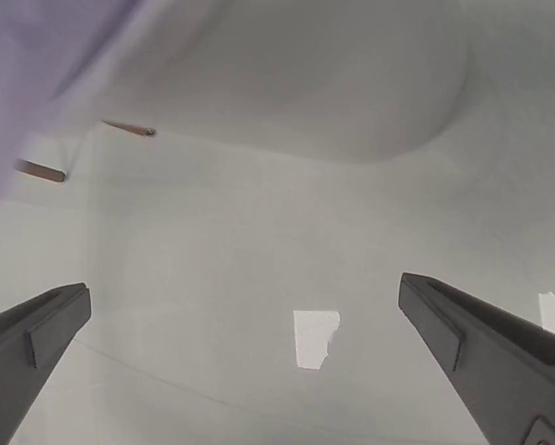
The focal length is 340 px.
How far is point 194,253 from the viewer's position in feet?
1.30

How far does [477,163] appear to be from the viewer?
21.7 cm

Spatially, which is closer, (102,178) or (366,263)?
(366,263)

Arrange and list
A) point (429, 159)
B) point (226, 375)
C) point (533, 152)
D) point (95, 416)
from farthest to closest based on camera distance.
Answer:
point (95, 416) > point (226, 375) > point (429, 159) > point (533, 152)

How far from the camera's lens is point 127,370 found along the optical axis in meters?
0.48

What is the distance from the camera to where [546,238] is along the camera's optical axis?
0.610ft

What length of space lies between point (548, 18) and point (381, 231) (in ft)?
0.67

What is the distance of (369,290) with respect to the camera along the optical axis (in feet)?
0.86

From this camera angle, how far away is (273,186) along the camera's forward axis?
327 millimetres

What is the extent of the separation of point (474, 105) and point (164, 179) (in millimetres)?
375

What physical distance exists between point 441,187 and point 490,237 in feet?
0.16

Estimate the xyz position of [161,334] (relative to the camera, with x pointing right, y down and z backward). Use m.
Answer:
(-0.146, 0.150, -0.428)

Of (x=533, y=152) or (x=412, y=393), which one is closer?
(x=533, y=152)

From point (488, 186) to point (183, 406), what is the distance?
397 millimetres

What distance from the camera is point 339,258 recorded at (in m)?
0.28

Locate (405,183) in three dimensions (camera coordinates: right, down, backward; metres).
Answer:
(0.097, -0.026, -0.248)

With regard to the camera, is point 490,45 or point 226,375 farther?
point 226,375

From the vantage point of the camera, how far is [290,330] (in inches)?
12.10

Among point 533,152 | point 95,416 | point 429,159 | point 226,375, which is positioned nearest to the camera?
point 533,152

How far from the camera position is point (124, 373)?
1.575 feet

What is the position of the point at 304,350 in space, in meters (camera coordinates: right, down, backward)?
(0.024, 0.111, -0.297)

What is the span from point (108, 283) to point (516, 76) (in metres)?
0.59

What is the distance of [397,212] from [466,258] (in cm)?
6.0
